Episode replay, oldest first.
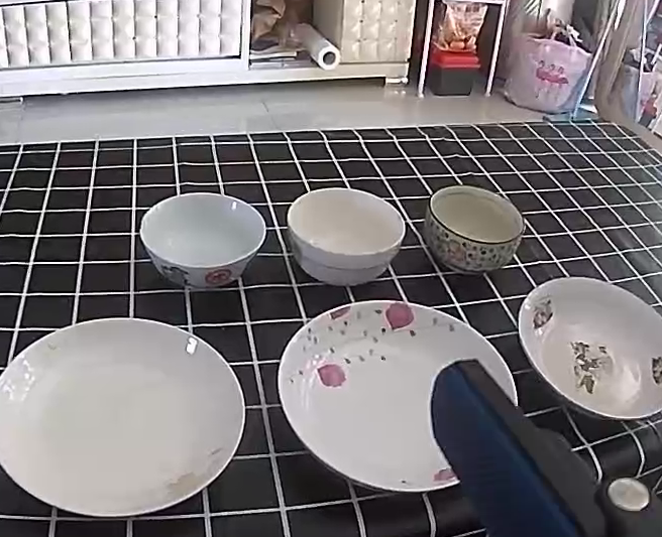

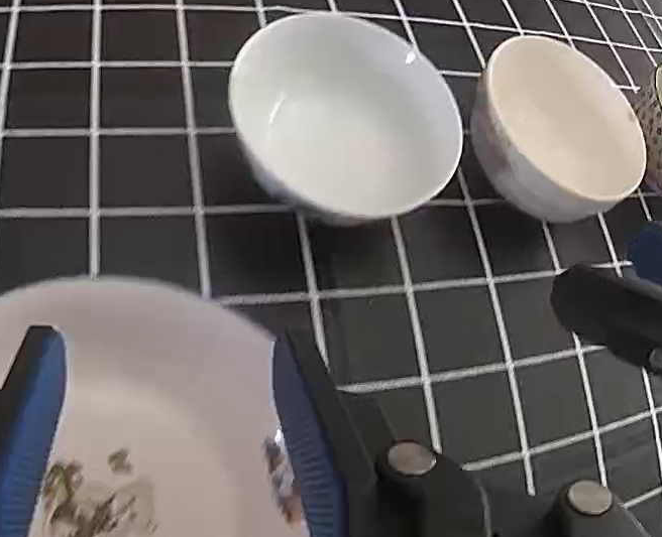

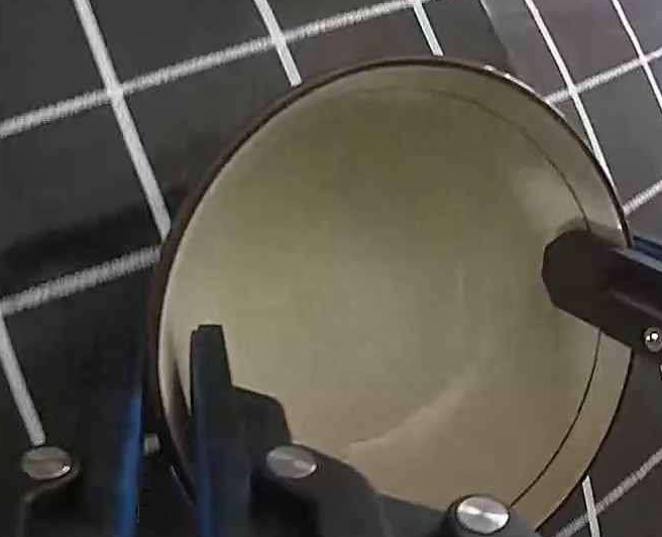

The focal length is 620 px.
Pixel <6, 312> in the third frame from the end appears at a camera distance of 0.489 meters.
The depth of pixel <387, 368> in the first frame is 0.503 meters.
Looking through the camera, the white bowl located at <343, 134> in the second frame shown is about 0.314 meters away.
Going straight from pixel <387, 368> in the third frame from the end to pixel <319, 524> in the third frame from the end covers 0.152 meters.
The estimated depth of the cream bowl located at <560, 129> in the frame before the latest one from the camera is 0.352 meters.
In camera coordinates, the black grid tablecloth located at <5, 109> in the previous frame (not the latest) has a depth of 0.281 meters.
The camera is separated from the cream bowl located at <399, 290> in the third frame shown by 0.137 meters.
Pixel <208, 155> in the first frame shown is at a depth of 0.753 meters.
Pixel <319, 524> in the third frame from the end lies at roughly 0.389 meters from the camera.
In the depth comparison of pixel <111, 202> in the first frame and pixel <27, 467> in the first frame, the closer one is pixel <27, 467> in the first frame.
